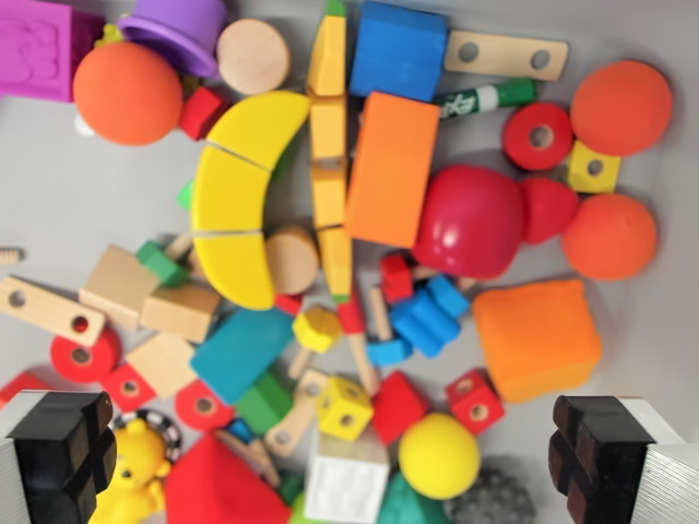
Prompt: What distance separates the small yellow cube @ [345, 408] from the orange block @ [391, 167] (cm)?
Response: Somewhere around 18.9 cm.

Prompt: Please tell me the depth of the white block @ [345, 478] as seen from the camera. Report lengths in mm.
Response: Approximately 421 mm.

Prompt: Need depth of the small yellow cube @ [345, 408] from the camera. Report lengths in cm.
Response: About 42.1 cm from the camera.

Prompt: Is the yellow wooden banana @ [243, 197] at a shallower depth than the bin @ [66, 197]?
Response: yep

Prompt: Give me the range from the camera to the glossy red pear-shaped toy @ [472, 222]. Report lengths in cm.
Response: 34.6 cm or so.

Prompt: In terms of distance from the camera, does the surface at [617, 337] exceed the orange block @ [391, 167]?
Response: yep

